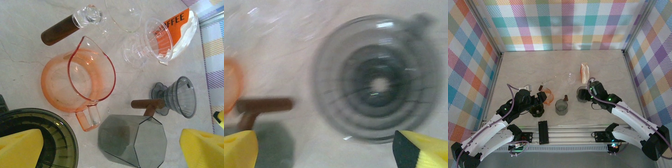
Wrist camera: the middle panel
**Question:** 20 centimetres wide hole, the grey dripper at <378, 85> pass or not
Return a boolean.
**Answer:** True

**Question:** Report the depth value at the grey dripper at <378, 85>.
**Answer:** 22.4 centimetres.

